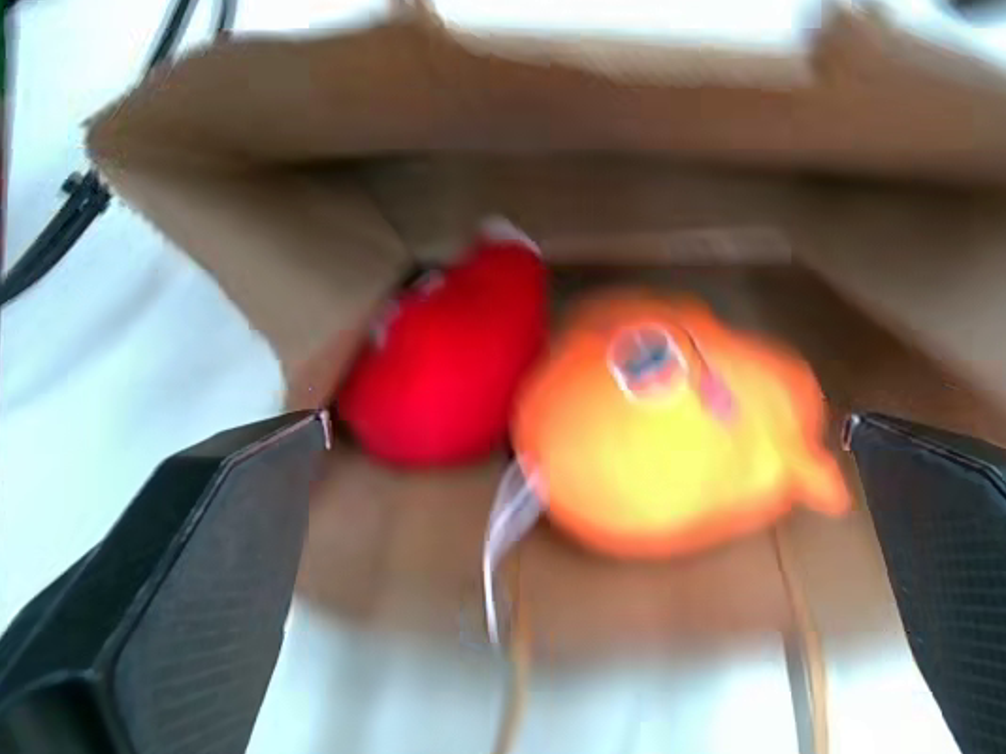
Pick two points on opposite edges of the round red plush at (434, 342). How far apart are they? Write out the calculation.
Actual span ≈ 4.6 cm
Edges: (380, 317), (519, 381)
Apparent span = √((519 − 380)² + (381 − 317)²) = 153 px
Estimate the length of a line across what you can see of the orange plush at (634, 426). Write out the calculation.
Actual span ≈ 8.6 cm
Edges: (519, 456), (815, 380)
Apparent span = √((815 − 519)² + (456 − 380)²) = 306 px
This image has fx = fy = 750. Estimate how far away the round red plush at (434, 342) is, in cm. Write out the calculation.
Depth = focal length × actual span / apparent span = 750 × 4.6 / 153 = 22.5 cm
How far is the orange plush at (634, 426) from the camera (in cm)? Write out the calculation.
Depth = focal length × actual span / apparent span = 750 × 8.6 / 306 = 21.1 cm
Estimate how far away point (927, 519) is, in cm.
8.2
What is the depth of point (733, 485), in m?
0.190
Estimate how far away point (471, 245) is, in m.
0.244
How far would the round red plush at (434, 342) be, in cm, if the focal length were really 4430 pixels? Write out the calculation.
Depth = focal length × actual span / apparent span = 4430 × 4.6 / 153 = 133.2 cm
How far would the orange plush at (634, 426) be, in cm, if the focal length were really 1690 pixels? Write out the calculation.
Depth = focal length × actual span / apparent span = 1690 × 8.6 / 306 = 47.5 cm
